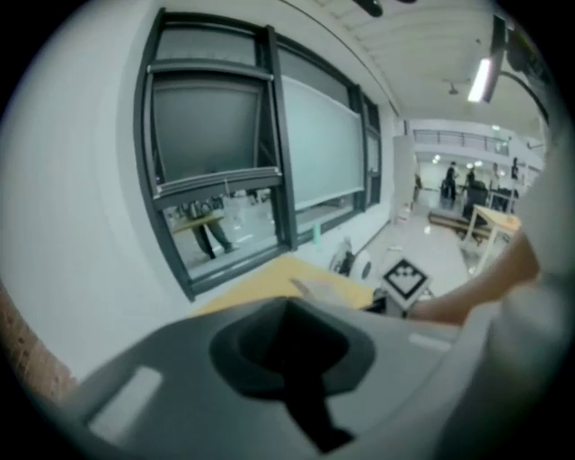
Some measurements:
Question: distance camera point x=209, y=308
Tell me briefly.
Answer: From the lens, point x=209, y=308 is about 13.3 inches away.

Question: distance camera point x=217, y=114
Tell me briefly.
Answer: From the lens, point x=217, y=114 is about 28.9 inches away.

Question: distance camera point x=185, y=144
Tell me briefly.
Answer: From the lens, point x=185, y=144 is about 27.1 inches away.

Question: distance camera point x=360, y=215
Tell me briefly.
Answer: From the lens, point x=360, y=215 is about 80.8 inches away.

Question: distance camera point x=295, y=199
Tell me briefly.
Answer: From the lens, point x=295, y=199 is about 48.5 inches away.

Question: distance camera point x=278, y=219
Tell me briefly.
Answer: From the lens, point x=278, y=219 is about 48.2 inches away.

